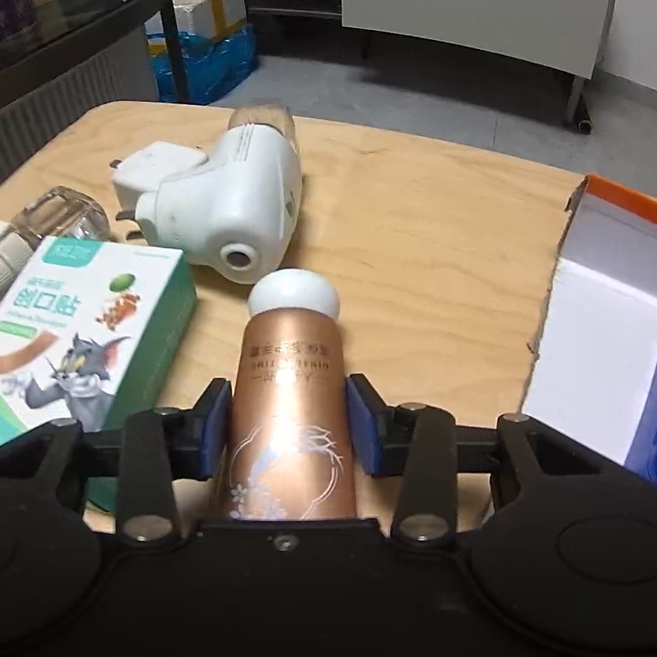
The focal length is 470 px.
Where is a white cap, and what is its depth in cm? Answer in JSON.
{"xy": [295, 292], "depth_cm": 14.9}
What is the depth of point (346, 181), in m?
0.253
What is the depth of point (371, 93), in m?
1.131
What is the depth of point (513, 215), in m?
0.227
